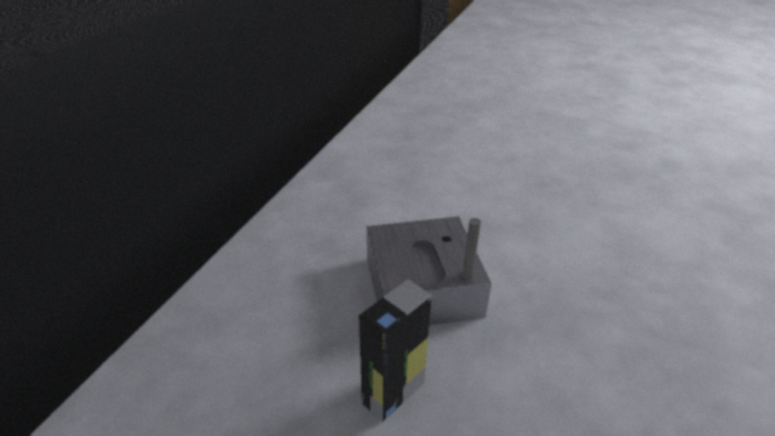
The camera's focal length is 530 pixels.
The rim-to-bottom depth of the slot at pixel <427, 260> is 6 millimetres.
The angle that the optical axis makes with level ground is 37°.
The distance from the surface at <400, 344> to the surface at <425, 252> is 141 millimetres.
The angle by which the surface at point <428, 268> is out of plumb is 90°.
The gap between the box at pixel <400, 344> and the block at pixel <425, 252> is 38 millimetres.
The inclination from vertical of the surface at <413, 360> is 0°.
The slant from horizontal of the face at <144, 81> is 90°.
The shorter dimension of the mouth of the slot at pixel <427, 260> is 22 millimetres.
